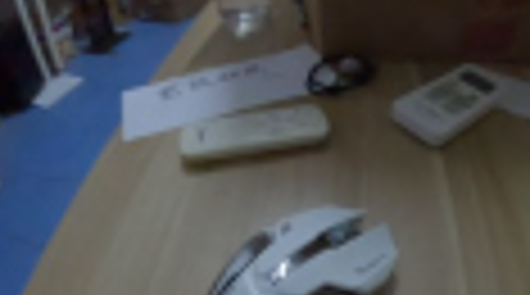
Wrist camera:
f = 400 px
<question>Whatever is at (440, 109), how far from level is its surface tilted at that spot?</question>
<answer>2°</answer>
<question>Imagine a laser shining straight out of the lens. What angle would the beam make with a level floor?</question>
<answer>40°</answer>
